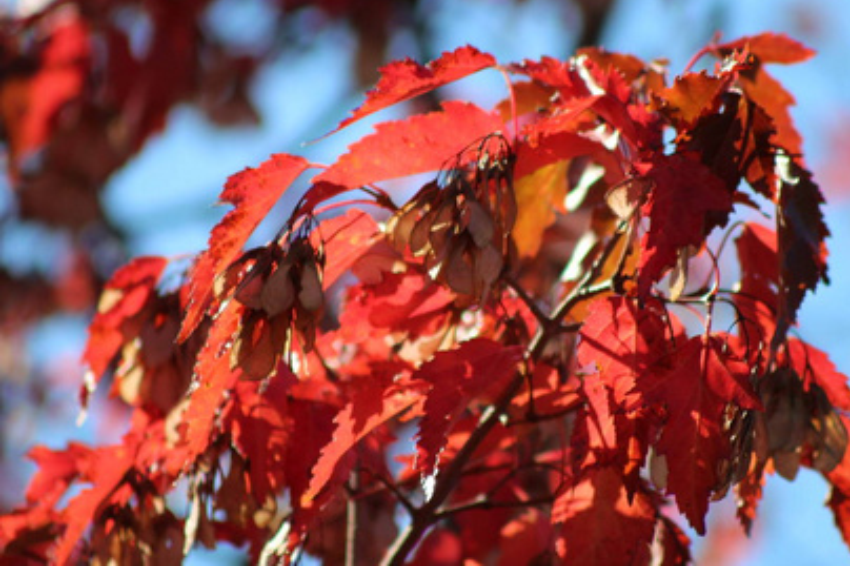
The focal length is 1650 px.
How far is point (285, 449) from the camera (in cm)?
54.0
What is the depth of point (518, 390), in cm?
53.5
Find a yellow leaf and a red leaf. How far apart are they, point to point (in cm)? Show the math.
Yellow leaf: pixel (539, 205), depth ≈ 58.5 cm
Red leaf: pixel (407, 148), depth ≈ 49.4 cm
Gap across the image ≈ 4.6 cm
Depth gap = 58.5 − 49.4 = 9.1 cm
Total distance = √(gap across the image² + depth gap²) = √(4.6² + 9.1²) = 10.2 cm
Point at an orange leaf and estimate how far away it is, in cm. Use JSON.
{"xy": [238, 226], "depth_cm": 47.6}
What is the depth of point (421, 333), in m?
0.544
